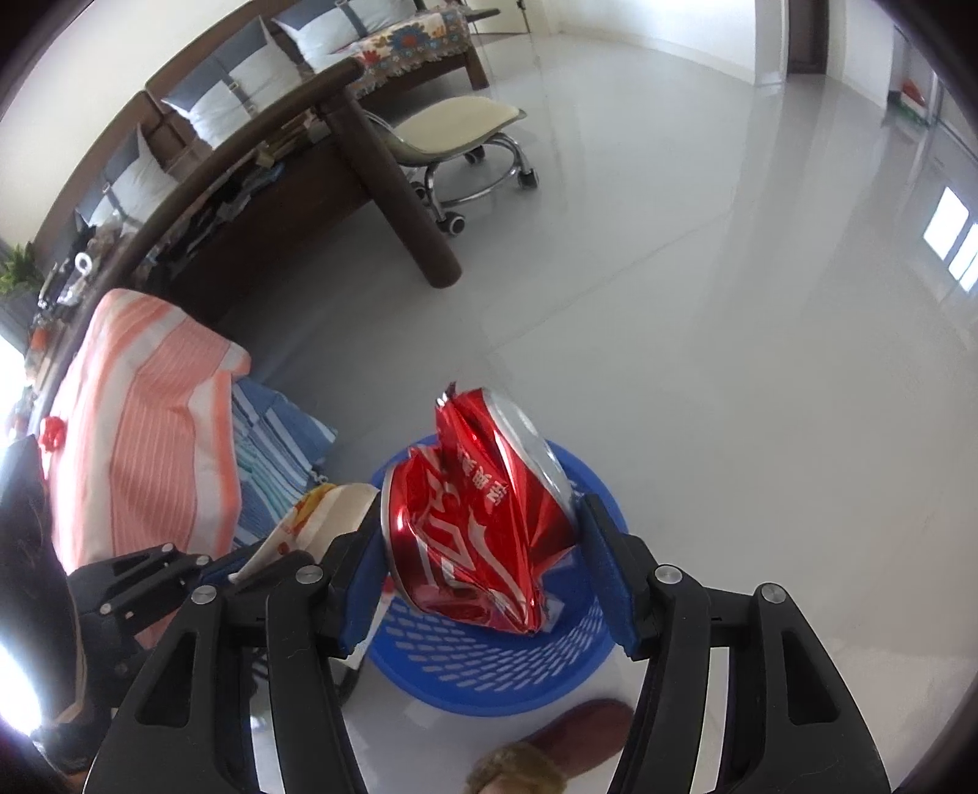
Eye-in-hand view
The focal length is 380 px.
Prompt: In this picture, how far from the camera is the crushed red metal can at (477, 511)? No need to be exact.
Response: The depth is 4 in.

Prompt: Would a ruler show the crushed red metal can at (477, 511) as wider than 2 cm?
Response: Yep.

